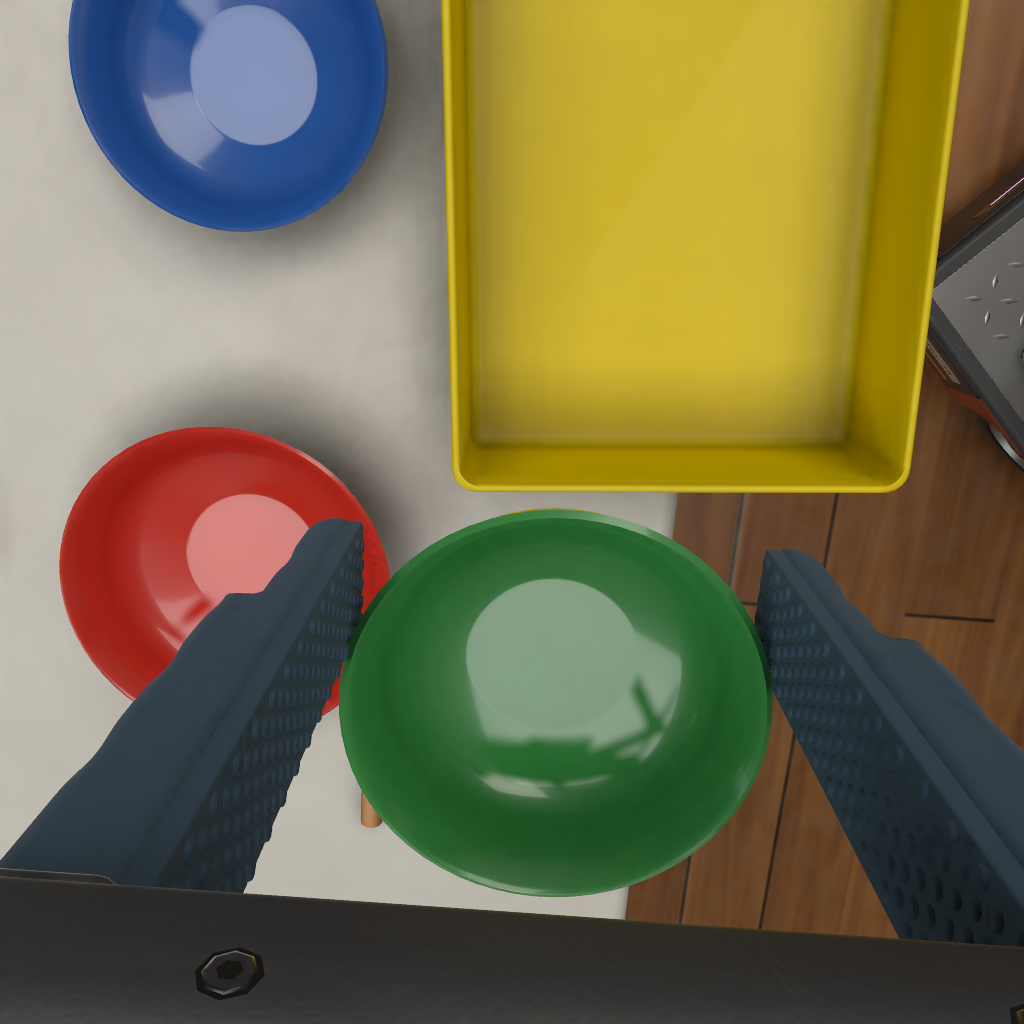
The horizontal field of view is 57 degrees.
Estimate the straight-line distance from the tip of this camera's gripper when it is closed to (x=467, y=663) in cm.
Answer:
3.3

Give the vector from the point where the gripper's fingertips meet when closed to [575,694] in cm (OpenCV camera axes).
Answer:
(0.5, 2.7, 1.8)

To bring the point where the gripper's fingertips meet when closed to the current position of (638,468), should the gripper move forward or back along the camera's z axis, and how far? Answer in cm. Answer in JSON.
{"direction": "forward", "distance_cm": 27.8}

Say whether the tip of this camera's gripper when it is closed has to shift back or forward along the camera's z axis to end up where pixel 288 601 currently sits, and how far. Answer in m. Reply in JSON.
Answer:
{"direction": "back", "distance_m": 0.050}

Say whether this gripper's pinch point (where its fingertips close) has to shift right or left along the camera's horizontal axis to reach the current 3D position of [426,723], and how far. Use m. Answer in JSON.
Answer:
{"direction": "left", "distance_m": 0.031}

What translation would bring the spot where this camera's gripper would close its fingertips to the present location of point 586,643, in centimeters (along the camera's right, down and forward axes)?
(0.7, 1.5, 1.4)

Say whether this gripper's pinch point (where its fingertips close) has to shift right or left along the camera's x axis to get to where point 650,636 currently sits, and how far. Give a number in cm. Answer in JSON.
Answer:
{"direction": "right", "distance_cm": 2.2}

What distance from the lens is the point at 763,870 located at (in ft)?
4.957

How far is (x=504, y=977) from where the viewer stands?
0.225ft

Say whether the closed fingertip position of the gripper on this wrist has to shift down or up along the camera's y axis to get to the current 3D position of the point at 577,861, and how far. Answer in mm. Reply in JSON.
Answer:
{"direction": "down", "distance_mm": 63}

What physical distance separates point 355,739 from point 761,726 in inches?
3.34

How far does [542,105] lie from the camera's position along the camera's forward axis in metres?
0.485

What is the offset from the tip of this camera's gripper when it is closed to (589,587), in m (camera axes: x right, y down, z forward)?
(0.007, 0.001, 0.009)

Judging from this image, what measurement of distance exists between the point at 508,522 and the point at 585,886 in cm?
8.6

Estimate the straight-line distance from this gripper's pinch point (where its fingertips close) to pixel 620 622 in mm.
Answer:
21

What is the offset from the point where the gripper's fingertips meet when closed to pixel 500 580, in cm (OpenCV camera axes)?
(-1.3, -0.1, 0.8)

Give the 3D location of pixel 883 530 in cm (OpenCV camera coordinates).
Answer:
(52.8, 2.6, 133.6)

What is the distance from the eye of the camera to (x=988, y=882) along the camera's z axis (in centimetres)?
10.3

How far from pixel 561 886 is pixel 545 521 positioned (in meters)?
0.085

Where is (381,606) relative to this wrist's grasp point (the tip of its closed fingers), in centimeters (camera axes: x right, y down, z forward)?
(-3.7, 0.3, -1.9)
